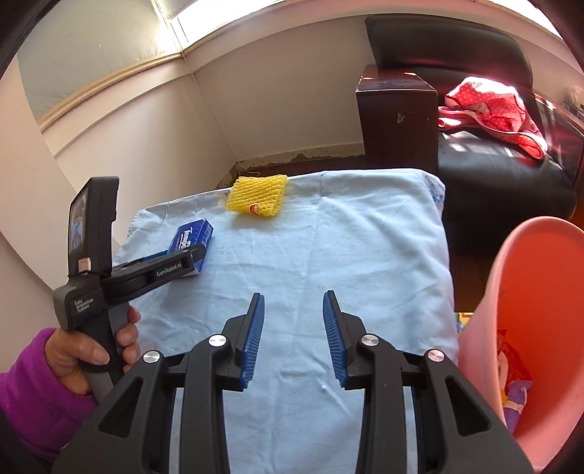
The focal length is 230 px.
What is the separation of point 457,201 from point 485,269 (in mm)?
292

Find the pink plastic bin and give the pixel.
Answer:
(511, 292)

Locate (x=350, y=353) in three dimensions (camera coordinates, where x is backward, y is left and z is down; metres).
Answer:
(-0.073, -0.021, 0.042)

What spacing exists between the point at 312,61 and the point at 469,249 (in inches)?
42.00

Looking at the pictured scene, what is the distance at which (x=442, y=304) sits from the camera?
137 mm

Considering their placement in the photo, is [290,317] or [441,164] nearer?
[290,317]

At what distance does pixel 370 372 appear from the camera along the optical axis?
6.4 cm

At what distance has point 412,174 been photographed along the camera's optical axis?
0.234 m

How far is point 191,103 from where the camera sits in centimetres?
104.4

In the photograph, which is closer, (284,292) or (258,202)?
(284,292)

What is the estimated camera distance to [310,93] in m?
1.010

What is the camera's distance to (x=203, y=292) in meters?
0.234

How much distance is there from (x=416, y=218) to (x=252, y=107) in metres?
1.256

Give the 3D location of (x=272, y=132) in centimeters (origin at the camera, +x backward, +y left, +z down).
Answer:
(-126.5, 12.5, -66.1)

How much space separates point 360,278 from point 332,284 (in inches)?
1.00

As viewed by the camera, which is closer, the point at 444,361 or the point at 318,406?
the point at 444,361

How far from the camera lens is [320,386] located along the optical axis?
13.7 centimetres

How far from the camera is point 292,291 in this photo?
203 mm
